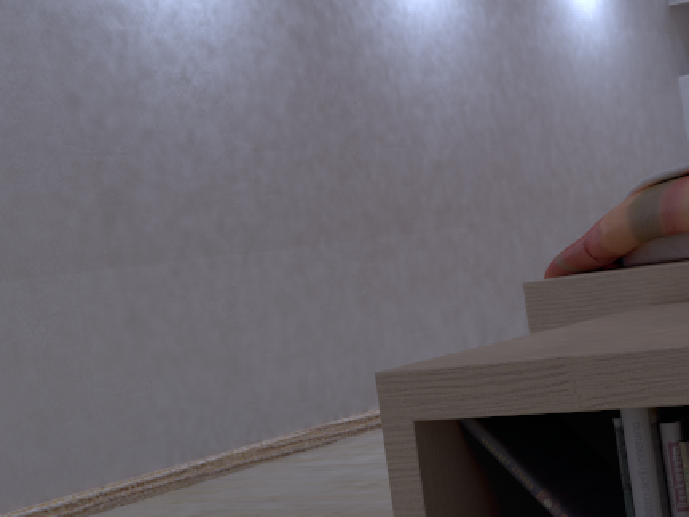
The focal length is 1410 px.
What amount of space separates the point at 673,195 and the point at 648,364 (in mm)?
823

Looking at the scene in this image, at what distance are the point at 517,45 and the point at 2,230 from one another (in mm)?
2021

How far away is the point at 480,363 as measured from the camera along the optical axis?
56.9 inches

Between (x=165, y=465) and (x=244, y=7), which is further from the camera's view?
(x=244, y=7)

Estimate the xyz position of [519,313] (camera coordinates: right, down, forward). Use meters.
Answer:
(0.52, 0.16, 4.19)

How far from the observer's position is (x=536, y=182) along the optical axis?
14.3 ft

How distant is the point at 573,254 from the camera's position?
7.17 ft

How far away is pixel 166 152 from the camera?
3183mm

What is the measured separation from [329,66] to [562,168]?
1131 mm

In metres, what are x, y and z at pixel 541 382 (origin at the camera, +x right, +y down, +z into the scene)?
(0.19, 0.12, 1.39)

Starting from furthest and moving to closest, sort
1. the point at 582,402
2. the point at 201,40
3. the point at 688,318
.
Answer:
1. the point at 201,40
2. the point at 688,318
3. the point at 582,402

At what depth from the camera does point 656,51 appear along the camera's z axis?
509 centimetres

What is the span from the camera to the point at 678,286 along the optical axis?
1.98 m

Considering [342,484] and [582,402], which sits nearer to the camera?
[582,402]

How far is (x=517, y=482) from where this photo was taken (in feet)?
5.35

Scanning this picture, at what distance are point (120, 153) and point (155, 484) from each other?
0.70 m

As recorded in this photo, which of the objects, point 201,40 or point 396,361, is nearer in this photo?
point 201,40

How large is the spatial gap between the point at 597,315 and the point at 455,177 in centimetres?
197

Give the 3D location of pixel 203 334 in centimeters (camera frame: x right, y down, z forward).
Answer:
(-31, 17, 321)

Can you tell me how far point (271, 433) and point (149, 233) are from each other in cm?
57

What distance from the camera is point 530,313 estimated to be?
2.15 metres

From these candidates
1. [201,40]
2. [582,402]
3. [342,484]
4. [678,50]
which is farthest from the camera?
[678,50]

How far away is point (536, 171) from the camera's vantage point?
4357 mm
